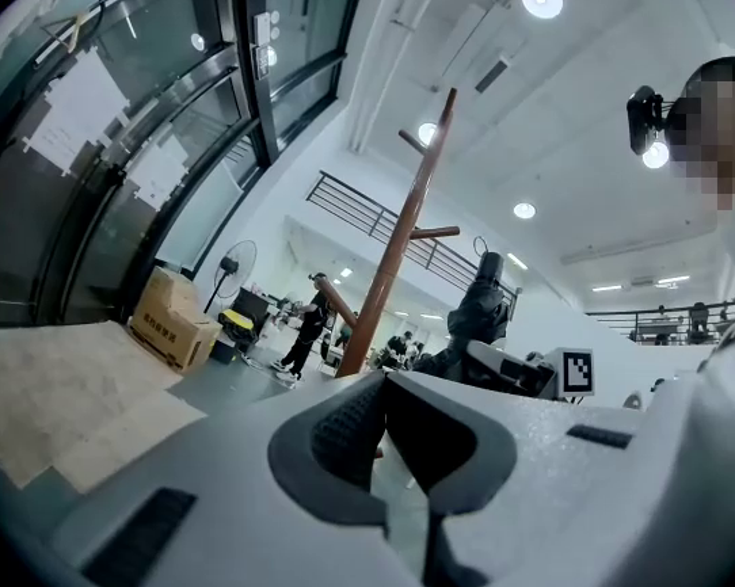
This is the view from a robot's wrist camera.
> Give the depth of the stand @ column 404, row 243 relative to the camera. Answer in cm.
31.6
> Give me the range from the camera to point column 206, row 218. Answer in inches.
76.8
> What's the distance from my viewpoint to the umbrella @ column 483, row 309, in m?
0.257
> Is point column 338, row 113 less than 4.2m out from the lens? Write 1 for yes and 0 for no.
1
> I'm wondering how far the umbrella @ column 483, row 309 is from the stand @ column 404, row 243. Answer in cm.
15.6
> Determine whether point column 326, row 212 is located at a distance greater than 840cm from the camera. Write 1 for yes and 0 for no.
0
